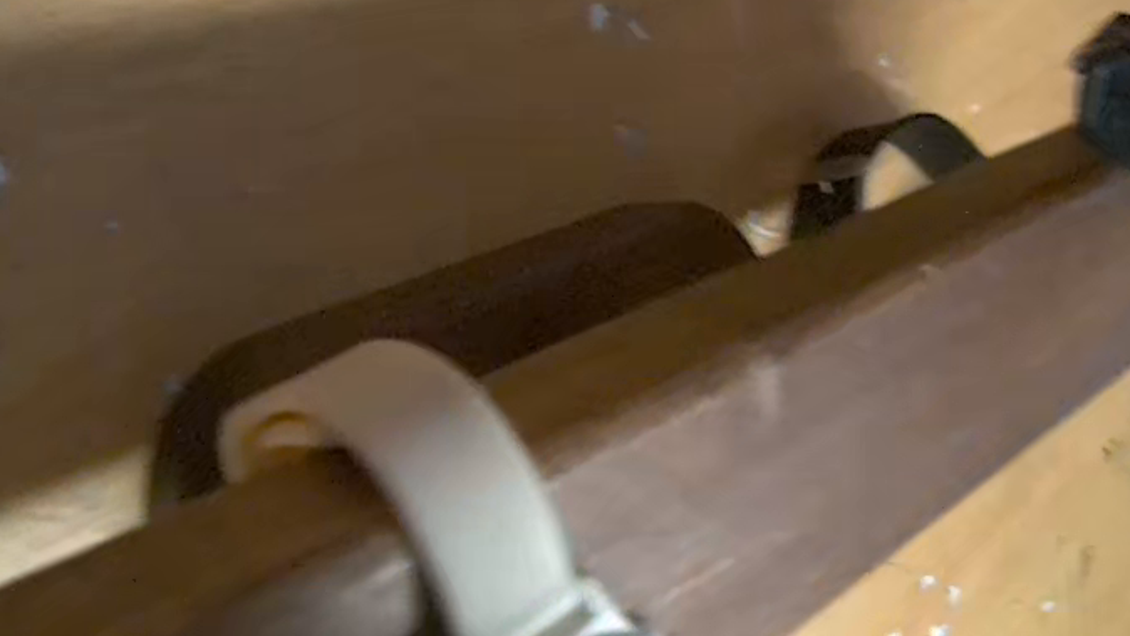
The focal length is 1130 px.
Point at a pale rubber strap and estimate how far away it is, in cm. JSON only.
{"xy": [386, 400], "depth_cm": 11.1}
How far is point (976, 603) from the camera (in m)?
0.337
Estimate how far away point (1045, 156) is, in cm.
19.9
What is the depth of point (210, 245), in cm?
18.3
